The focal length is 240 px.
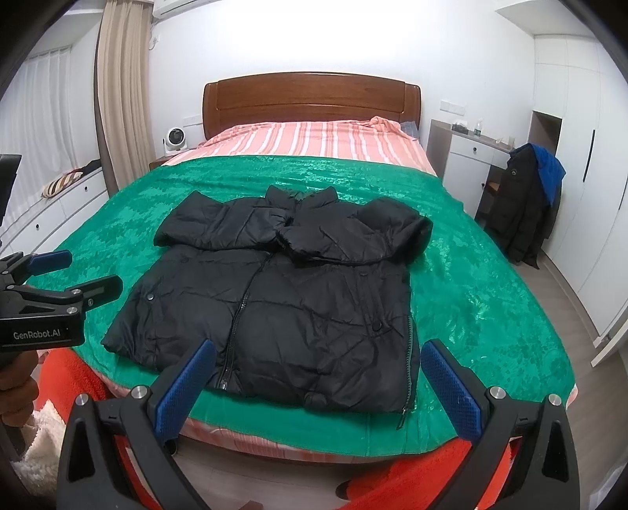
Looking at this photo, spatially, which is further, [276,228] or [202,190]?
[202,190]

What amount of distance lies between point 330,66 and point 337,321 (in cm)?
214.4

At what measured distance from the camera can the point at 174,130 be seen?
5.732ft

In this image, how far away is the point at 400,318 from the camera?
1.056 ft

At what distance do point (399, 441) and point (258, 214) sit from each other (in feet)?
1.769

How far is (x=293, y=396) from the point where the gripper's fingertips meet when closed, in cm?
19.1

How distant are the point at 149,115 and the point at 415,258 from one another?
2857mm

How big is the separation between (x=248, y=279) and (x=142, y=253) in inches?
14.65

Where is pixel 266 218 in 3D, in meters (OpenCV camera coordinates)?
(-0.115, -0.122, 0.542)

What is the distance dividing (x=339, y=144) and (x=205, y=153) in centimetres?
91.5

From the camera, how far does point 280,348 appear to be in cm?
29.4

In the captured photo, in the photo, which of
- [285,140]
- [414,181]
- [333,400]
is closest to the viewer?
[333,400]

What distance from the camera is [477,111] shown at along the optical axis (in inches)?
62.27

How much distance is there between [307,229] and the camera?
483mm

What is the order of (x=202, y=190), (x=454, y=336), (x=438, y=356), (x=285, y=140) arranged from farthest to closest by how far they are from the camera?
(x=285, y=140) > (x=202, y=190) > (x=454, y=336) > (x=438, y=356)

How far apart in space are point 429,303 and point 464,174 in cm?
172.9

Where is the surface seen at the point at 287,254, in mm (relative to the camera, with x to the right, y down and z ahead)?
(-56, -32, 461)

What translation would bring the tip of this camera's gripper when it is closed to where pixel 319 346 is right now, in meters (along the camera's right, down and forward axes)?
(0.003, 0.063, 0.179)

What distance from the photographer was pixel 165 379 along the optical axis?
78 mm

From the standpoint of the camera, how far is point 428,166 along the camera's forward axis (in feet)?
4.508

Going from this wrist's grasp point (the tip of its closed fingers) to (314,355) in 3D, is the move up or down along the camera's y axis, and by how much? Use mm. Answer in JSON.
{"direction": "down", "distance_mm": 72}

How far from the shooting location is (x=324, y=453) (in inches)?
10.20

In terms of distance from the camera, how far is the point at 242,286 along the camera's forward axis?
1.242 feet

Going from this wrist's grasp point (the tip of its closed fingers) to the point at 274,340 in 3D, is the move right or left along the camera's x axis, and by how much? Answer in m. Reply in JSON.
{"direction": "left", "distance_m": 0.056}

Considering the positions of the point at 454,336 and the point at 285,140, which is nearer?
the point at 454,336

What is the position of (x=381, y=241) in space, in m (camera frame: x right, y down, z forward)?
(0.132, -0.059, 0.474)

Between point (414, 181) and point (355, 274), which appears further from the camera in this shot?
point (414, 181)
